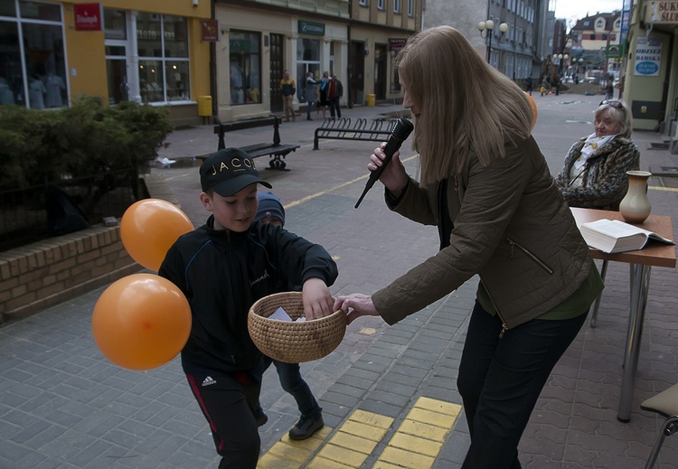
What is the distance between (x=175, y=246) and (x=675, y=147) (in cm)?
1635

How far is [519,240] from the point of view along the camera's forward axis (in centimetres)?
215

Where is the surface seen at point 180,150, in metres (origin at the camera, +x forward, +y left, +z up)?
(14.97, 3.89, 2.06)

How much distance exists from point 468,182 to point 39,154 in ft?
15.2

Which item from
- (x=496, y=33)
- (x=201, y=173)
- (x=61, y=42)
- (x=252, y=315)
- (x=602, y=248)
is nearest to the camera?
(x=252, y=315)

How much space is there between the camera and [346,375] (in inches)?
162

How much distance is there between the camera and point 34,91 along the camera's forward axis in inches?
616

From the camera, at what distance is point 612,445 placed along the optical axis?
3.29m

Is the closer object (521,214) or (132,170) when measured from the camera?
(521,214)

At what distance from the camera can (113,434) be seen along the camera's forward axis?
3.43 metres

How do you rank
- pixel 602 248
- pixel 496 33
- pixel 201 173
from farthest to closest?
pixel 496 33 → pixel 602 248 → pixel 201 173

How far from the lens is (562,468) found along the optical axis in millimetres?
3096

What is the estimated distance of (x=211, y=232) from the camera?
2471 millimetres

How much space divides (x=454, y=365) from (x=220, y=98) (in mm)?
18804

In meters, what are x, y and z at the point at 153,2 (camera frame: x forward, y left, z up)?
(18.28, 5.57, 6.96)

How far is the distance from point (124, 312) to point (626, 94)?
72.3 ft

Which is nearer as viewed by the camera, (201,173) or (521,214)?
(521,214)

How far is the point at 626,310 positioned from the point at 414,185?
3.61 meters

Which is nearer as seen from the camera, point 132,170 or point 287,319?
point 287,319

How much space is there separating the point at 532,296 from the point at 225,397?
126 cm

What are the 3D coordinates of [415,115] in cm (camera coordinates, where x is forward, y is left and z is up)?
(222, -28, 43)

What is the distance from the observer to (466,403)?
8.66 ft

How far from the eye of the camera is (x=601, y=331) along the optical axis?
483 cm
